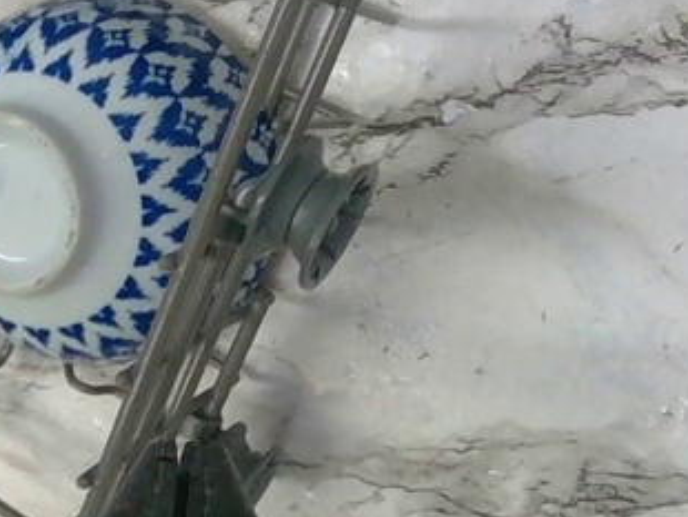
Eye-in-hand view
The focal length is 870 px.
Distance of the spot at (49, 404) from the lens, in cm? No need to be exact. About 31 centimetres.
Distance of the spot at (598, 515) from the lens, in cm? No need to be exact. About 26 centimetres.
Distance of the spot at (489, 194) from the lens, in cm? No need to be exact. About 25 centimetres.
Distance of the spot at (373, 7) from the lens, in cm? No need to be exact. About 25 centimetres.
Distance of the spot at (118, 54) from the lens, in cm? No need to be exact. About 22 centimetres.
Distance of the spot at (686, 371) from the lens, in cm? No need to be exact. About 24 centimetres.
